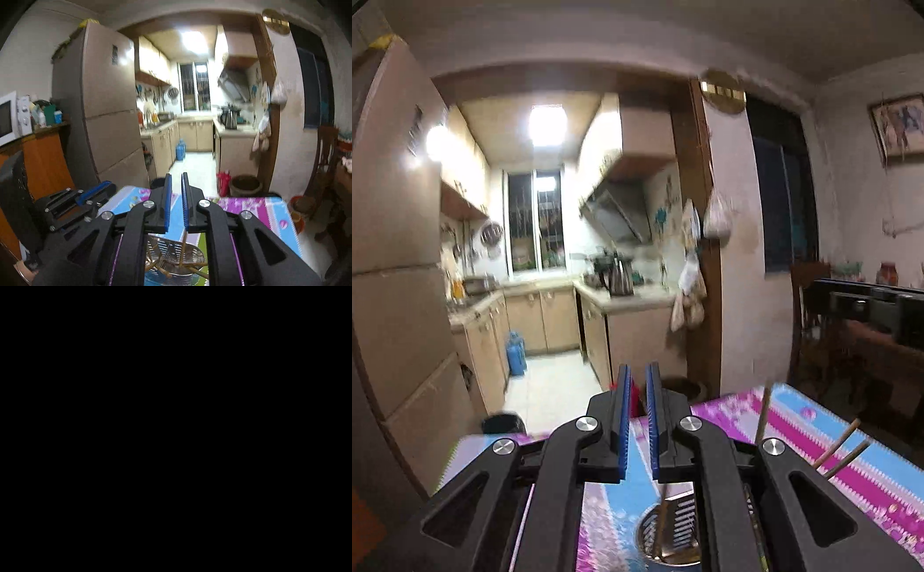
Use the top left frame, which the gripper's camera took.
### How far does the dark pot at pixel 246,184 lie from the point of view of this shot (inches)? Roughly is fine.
55 in.

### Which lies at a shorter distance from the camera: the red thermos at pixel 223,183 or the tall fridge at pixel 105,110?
The tall fridge.

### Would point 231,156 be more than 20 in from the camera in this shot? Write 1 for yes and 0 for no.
1

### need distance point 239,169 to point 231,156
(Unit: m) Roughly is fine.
0.22 m.

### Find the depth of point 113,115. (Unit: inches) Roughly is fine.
34 in.

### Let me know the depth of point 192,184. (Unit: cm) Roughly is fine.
192 cm.

